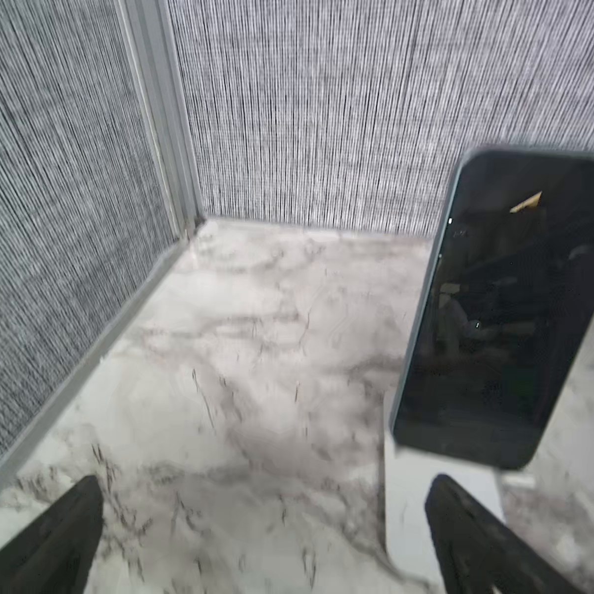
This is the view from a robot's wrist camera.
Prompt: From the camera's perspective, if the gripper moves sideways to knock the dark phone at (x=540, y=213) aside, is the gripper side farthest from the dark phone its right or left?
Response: Left

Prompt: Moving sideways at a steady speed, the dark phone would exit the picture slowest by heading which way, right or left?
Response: Left

